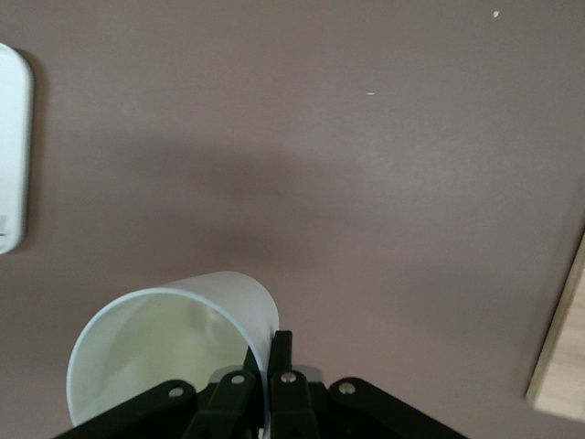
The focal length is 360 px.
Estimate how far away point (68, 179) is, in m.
0.374
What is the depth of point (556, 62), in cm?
31.6
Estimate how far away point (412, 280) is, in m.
0.359
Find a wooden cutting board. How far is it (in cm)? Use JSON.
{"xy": [558, 386], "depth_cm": 35.0}
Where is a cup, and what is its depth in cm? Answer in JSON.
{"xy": [187, 328], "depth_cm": 20.8}
